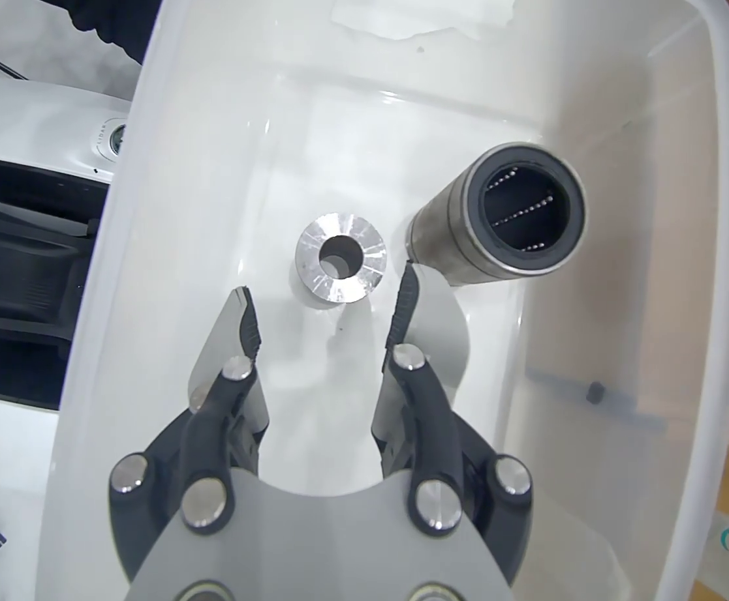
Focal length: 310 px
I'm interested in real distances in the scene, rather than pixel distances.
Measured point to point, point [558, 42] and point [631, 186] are 74 mm apart.
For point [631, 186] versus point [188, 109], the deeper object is point [631, 186].
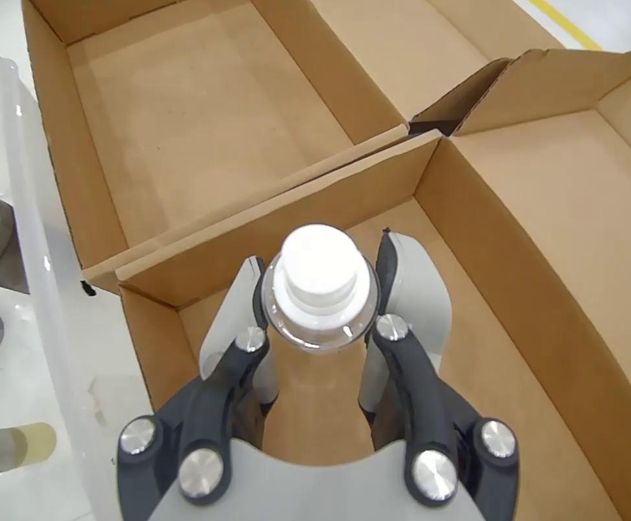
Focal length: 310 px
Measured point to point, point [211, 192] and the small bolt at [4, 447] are 204 mm apart.
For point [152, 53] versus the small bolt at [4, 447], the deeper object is point [152, 53].
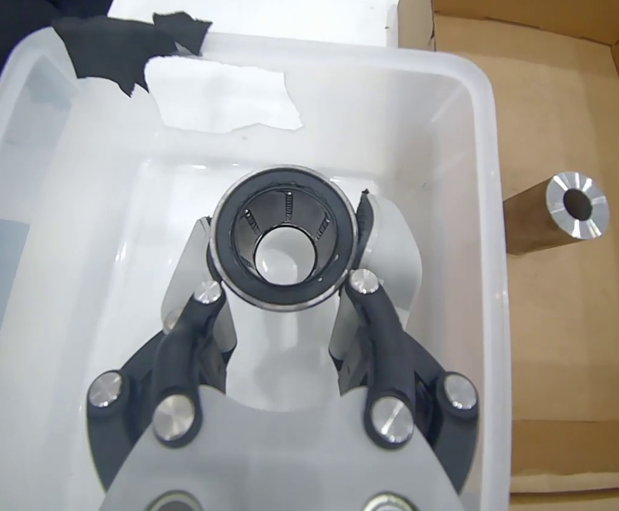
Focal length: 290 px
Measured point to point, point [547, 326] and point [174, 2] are 376 mm apart.
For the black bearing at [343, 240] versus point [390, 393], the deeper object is the black bearing at [343, 240].
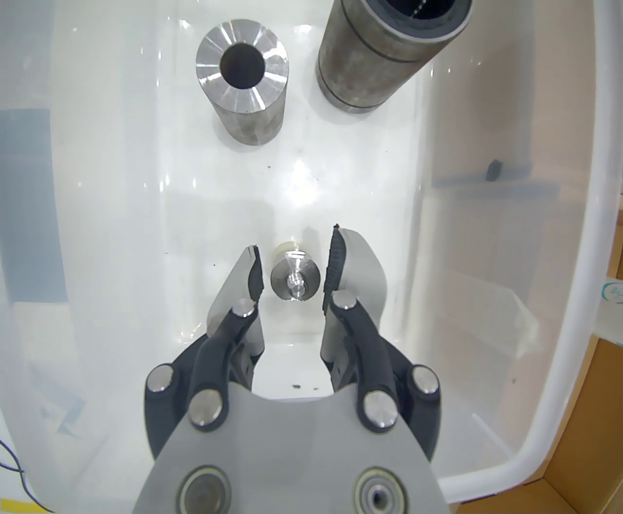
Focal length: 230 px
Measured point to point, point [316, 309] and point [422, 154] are 130 mm apart.
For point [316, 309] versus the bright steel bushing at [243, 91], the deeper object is point [316, 309].
